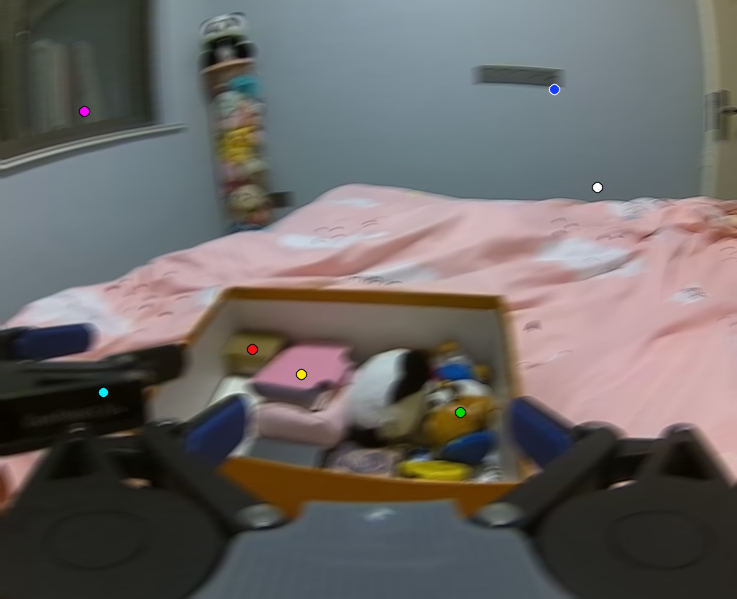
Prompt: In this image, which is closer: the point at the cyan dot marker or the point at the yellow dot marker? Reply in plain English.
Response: The point at the cyan dot marker is closer.

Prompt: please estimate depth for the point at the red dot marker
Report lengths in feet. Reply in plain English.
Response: Estimated at 1.4 feet.

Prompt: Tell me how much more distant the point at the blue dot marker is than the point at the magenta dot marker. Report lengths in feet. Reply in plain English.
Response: About 1.2 feet.

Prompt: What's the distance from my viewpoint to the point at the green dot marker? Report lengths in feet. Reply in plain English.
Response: Approximately 1.1 feet.

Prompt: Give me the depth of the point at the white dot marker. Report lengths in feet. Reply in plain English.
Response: Close to 5.9 feet.

